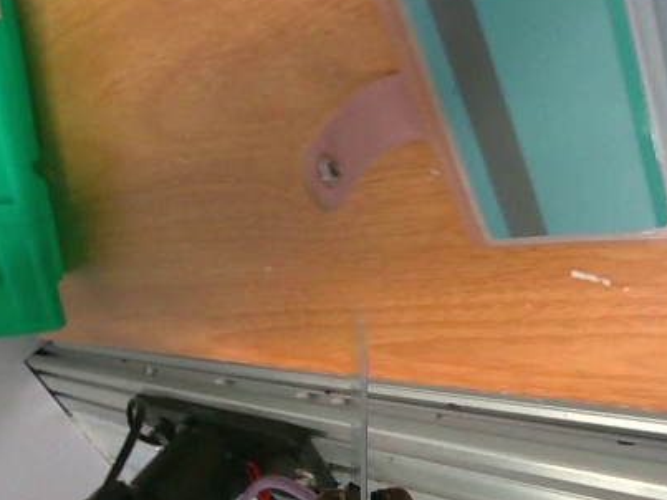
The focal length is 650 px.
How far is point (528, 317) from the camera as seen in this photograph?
226 millimetres

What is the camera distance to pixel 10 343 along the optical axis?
659mm

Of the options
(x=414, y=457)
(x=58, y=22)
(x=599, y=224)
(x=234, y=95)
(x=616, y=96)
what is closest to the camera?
(x=616, y=96)

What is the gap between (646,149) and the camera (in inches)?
6.26

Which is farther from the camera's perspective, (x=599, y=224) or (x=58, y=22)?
(x=58, y=22)

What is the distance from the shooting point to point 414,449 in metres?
0.33

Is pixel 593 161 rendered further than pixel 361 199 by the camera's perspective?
No

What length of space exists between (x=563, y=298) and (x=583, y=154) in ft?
0.20

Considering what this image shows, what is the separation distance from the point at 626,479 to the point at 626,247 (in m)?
0.11

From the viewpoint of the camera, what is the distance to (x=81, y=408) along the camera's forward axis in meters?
0.66

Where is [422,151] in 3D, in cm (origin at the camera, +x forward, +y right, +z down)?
(21.2, 2.9, -3.2)

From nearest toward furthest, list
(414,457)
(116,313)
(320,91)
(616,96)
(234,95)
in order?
(616,96) → (320,91) → (234,95) → (414,457) → (116,313)

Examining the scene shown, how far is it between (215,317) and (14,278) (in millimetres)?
130

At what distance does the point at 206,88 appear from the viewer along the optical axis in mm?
257

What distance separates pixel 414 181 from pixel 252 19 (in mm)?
76

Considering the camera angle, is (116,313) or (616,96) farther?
(116,313)

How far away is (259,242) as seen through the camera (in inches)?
11.73

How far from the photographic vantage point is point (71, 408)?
67.9 centimetres

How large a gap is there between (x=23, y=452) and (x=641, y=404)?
2.084 ft

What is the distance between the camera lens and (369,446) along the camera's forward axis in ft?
1.15

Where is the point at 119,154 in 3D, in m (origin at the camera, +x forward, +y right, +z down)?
(0.324, -0.104, -0.046)

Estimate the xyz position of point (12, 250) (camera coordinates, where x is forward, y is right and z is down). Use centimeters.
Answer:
(37.1, -18.0, 0.1)

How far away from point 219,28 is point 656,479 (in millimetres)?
229
